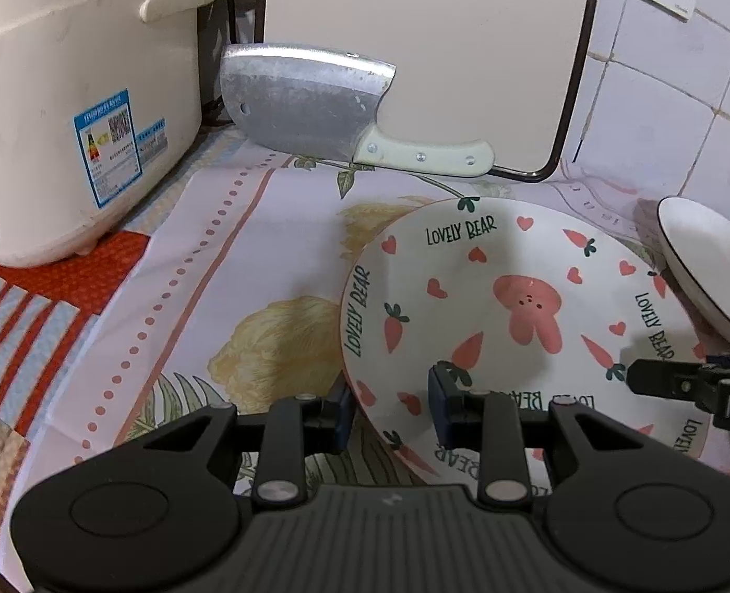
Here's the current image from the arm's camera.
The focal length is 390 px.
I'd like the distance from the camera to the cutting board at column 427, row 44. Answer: 10.2 in
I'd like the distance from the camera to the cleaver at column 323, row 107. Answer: 11.7 in
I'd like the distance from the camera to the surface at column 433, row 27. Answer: 9.9 in
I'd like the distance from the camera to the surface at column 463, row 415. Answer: 4.0 in
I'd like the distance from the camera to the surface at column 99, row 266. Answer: 8.6 in
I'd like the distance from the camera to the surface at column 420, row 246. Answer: 8.4 in
